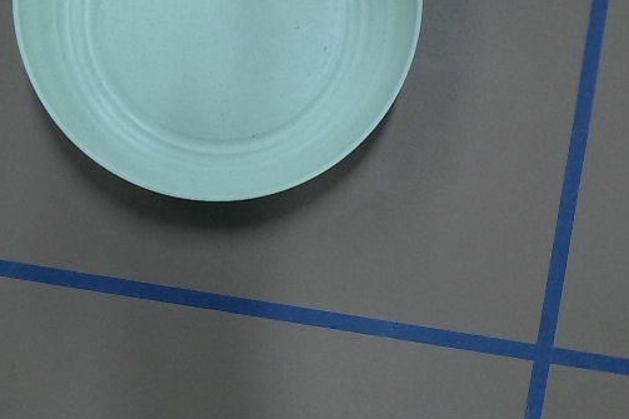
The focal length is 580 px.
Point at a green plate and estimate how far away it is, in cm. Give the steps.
Location: (214, 75)
Edges: (29, 75), (405, 75)
Apparent size = 405 - 29 = 376 px
True size: about 20.7 cm
Distance = focal length * true size / apparent size = 580 * 20.7 / 376 = 31.9 cm
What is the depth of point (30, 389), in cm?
34.2
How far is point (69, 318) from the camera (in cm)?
34.2
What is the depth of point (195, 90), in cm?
33.5
